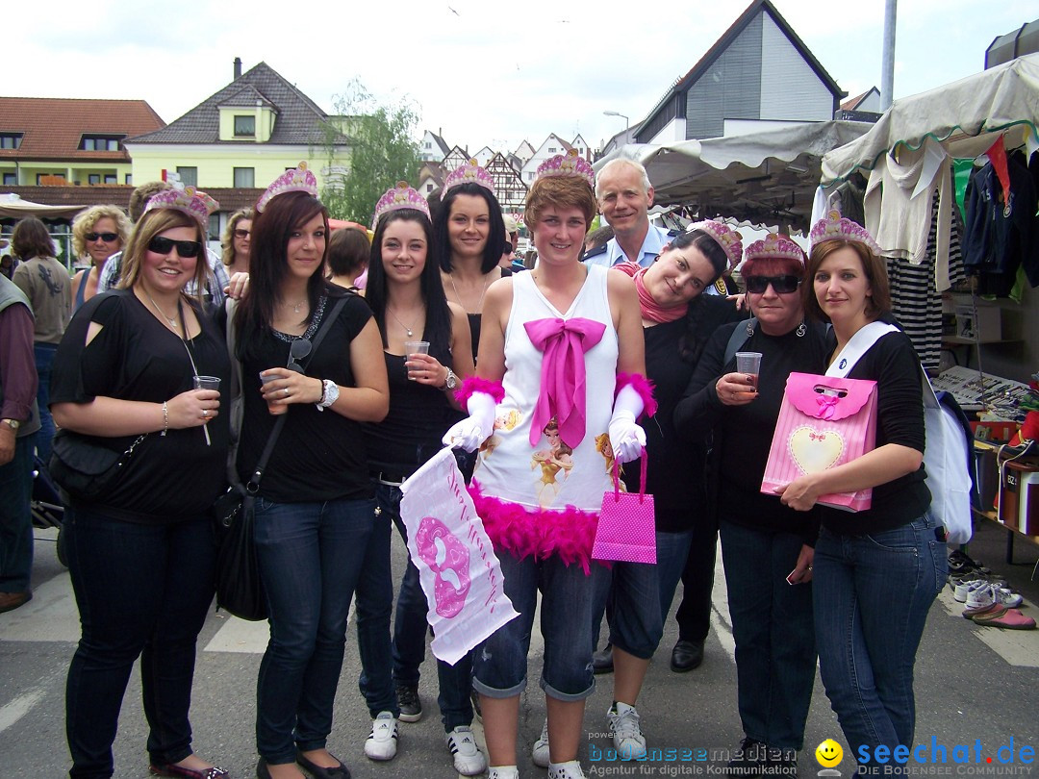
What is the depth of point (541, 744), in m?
2.926
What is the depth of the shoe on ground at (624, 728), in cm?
303.5
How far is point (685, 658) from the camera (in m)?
3.795
